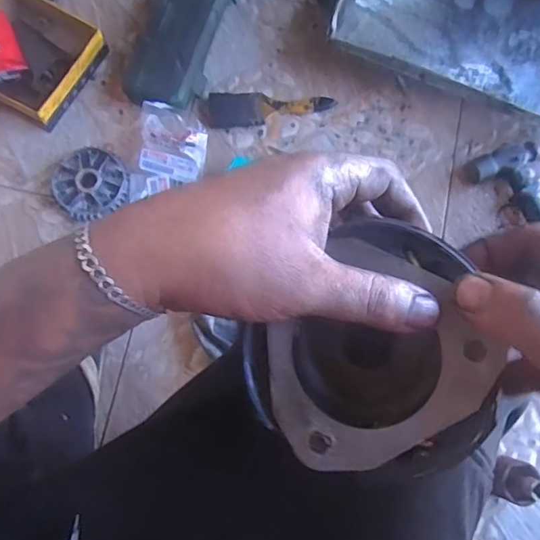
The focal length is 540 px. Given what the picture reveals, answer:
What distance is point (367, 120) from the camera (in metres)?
0.826

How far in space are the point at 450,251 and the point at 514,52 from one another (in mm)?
753

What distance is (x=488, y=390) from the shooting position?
22.3 centimetres

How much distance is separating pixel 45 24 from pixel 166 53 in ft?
0.670

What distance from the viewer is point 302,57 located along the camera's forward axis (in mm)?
845

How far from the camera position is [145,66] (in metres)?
0.765

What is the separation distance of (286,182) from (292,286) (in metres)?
0.042

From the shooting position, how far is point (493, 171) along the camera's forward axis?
77.7 centimetres

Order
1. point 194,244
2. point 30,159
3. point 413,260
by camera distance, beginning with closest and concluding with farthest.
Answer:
1. point 194,244
2. point 413,260
3. point 30,159

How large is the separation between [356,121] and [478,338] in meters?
0.653

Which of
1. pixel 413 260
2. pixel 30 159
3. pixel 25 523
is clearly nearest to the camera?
pixel 413 260

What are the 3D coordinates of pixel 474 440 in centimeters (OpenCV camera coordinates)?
(8.6, 7.2, 22.8)

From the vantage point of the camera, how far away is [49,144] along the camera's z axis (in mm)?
787

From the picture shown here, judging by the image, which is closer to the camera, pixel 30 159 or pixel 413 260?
pixel 413 260

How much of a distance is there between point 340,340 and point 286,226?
9.3 centimetres

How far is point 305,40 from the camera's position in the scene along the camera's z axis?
0.851 meters

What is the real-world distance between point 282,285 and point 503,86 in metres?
0.749

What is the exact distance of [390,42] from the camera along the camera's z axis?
80.0cm

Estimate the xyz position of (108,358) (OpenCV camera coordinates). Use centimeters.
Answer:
(-21.8, 11.9, 72.9)

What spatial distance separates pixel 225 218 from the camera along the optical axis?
7.91 inches

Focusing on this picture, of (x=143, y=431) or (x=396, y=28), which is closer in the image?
(x=143, y=431)

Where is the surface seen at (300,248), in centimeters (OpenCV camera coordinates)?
(1.2, -0.8, 20.7)

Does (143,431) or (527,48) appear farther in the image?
(527,48)
